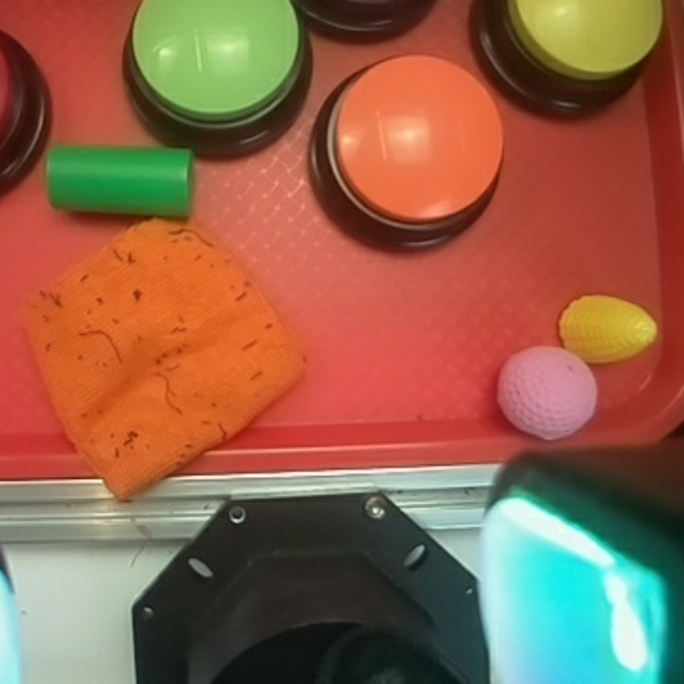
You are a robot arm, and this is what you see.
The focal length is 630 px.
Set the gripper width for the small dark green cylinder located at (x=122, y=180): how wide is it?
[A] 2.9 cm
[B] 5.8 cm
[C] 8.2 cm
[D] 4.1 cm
A
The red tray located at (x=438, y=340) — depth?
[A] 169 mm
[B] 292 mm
B
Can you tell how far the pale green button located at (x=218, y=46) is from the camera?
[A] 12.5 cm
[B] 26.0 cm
B
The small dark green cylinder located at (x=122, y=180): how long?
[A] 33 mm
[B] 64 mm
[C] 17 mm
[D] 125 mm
B
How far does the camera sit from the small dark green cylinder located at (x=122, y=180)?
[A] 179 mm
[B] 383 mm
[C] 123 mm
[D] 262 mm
D
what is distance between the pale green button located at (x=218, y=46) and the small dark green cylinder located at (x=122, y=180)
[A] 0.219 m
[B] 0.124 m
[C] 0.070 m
C
